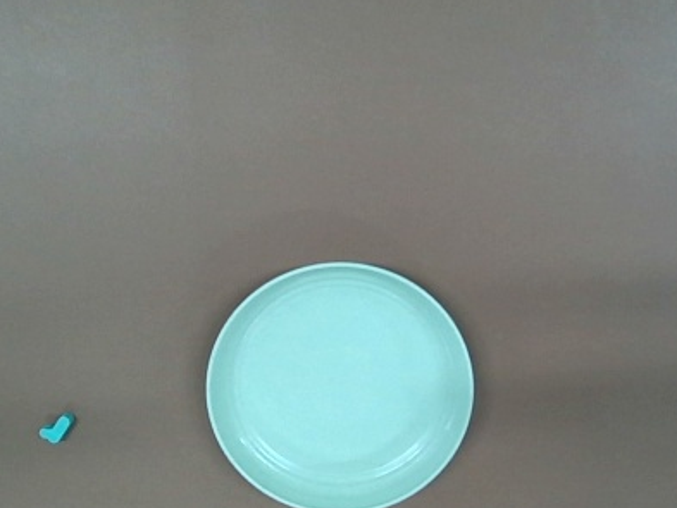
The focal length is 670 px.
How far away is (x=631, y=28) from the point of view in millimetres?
467

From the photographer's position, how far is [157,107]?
48.5 centimetres

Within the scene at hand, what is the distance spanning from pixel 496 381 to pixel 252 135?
0.26 meters

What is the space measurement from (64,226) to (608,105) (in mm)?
402

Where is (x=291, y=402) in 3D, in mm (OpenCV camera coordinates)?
(-36, 115, 510)

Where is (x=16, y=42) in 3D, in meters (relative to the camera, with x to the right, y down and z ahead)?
(-0.220, -0.144, 0.482)

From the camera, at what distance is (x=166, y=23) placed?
18.77 inches

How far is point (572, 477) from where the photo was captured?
0.52 metres

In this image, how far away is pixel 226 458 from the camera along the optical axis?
52.3 cm

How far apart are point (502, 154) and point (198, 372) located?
28.0cm

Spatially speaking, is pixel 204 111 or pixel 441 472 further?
pixel 441 472

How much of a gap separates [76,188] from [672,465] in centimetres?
50.8

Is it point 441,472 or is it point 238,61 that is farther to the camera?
point 441,472

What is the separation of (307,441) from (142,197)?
22.2 cm

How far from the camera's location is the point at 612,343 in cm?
49.9

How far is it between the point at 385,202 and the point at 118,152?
0.19 meters

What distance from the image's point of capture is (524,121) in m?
0.48

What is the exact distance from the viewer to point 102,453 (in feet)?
1.72

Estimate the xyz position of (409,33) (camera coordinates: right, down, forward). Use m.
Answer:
(0.049, -0.152, 0.473)

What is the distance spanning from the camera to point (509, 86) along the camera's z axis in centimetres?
47.5

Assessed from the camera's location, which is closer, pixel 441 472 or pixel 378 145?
pixel 378 145
